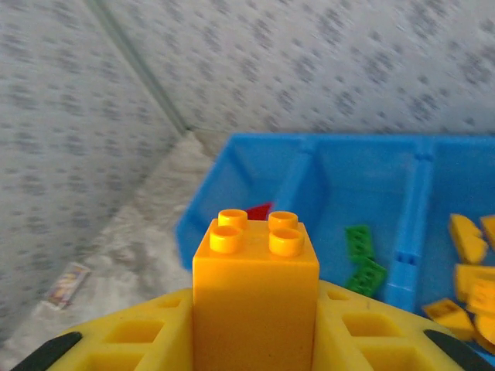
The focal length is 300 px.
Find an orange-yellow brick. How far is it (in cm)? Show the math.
Position in the image: (257, 270)
Edges: (193, 290), (317, 290)
Apparent size = 317 − 193 = 124 px
Physical size ≈ 3.1 cm
Depth = focal length × physical size ÷ apparent size = 300 × 3.1 ÷ 124 = 7.5 cm
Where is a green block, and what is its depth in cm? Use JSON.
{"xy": [365, 282], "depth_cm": 38.2}
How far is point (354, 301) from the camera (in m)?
0.08
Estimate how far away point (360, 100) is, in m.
0.47
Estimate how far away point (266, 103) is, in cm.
60.5
